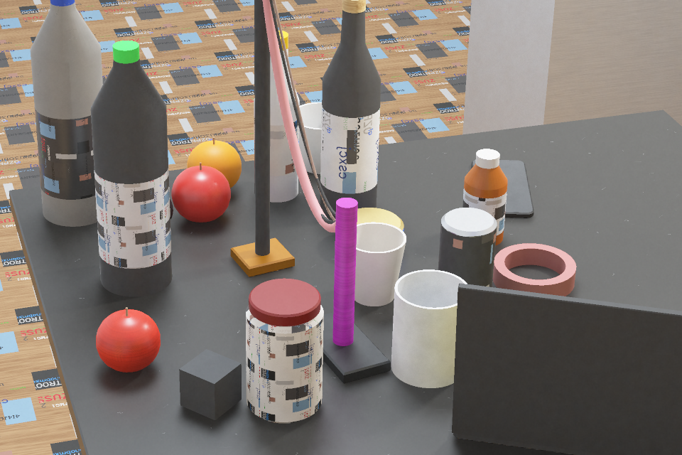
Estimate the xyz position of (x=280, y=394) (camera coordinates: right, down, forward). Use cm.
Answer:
(-6.4, 17.8, 172.2)

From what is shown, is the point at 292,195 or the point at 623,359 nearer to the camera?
the point at 623,359

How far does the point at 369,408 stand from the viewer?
177.5cm

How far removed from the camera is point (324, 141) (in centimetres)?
210.9

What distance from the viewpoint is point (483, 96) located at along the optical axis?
3.75 meters

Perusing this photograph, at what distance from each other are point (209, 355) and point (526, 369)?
0.36 metres

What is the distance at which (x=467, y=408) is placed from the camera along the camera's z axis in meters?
1.70

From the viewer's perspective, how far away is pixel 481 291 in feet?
5.22

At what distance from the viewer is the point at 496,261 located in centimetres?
201.1

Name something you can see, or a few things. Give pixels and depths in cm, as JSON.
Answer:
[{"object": "can", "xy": [468, 245], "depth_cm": 188.1}]

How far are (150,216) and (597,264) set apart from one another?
0.57m

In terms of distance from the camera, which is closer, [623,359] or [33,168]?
[623,359]

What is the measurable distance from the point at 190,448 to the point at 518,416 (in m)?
0.35

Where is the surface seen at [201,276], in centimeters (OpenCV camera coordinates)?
(-17.3, 6.1, 200.9)

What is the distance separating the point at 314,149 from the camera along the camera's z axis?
7.319 ft

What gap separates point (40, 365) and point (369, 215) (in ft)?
4.28

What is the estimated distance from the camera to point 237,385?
1768mm
